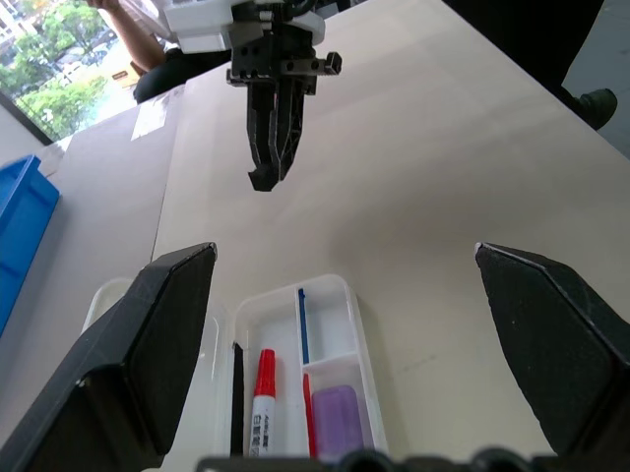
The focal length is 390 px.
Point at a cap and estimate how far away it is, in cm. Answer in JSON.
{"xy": [266, 381], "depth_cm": 24.2}
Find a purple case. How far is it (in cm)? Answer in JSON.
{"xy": [336, 405], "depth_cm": 21.5}
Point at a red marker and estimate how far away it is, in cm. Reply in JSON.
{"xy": [261, 435], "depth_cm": 22.2}
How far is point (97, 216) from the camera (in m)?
0.486
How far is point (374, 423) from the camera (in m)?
0.211
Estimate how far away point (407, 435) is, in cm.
20.5
